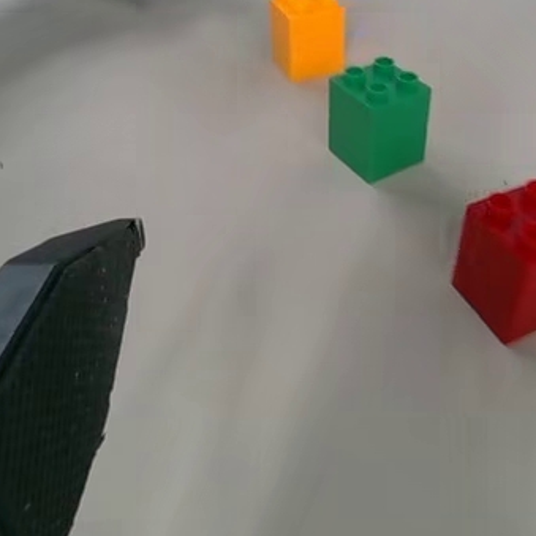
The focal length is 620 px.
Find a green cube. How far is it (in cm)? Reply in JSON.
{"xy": [378, 103], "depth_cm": 25.3}
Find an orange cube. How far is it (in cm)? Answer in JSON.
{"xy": [309, 16], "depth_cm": 32.2}
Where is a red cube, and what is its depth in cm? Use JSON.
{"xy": [519, 277], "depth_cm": 18.9}
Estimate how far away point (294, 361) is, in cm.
20.2
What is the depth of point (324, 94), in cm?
33.3
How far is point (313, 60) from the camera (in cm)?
33.9
